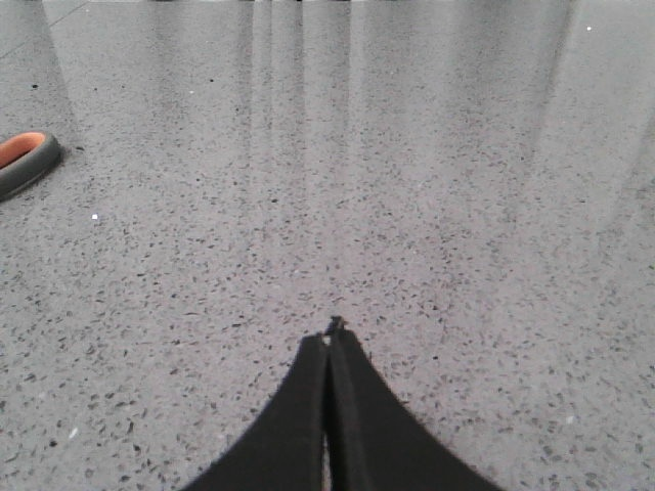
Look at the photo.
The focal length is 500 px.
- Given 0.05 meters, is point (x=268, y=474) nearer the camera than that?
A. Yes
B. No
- B.
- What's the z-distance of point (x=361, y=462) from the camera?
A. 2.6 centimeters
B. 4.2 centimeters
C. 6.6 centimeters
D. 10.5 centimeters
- C.
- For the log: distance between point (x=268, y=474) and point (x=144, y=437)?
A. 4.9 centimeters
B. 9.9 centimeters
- B.
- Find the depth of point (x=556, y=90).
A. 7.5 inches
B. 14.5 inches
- B.
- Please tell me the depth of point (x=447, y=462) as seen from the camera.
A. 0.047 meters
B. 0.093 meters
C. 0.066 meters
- C.
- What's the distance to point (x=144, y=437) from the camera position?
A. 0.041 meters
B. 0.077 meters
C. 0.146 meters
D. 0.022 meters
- C.
